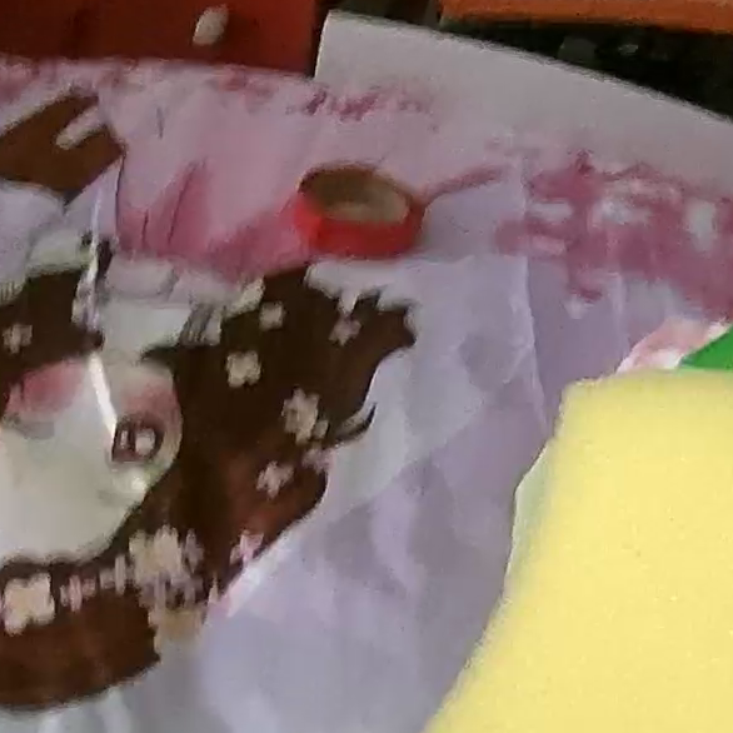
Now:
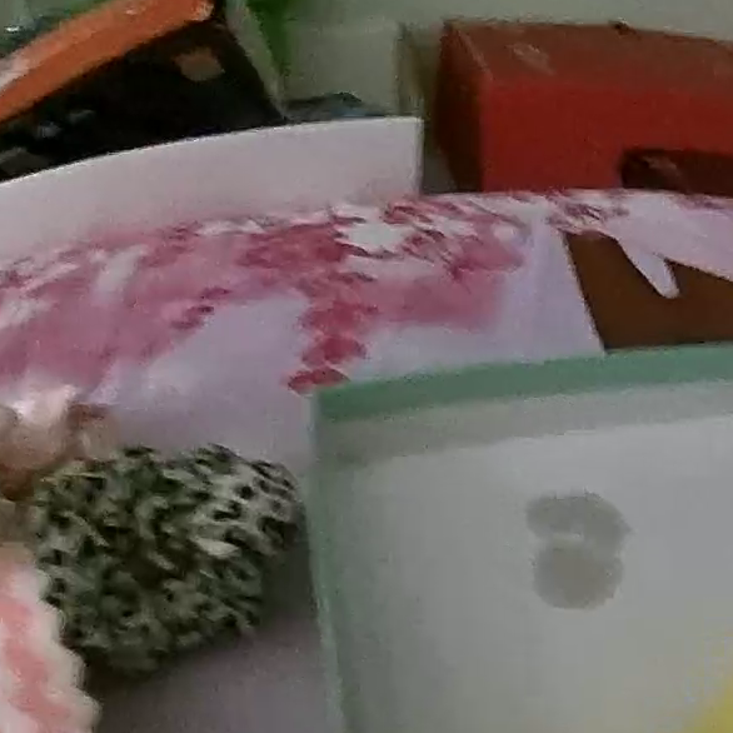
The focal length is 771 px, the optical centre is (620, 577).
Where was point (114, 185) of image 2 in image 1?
[680, 133]
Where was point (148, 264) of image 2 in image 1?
[726, 228]
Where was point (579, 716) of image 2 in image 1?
out of view
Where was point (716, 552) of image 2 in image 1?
out of view
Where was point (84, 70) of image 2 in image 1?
[705, 27]
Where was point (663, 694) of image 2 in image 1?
out of view
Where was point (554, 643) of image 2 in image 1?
out of view
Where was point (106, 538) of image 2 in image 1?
out of view
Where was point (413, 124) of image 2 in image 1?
out of view
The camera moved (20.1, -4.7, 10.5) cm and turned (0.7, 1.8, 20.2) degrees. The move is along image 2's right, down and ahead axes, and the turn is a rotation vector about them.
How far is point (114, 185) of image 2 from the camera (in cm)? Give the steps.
Match in image 1: (680, 133)
Lens distortion: too large to triangulate
Depth by eye ≈ 30.7 cm
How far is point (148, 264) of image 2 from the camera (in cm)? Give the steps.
Match in image 1: (726, 228)
Lens distortion: too large to triangulate
Depth by eye ≈ 29.1 cm
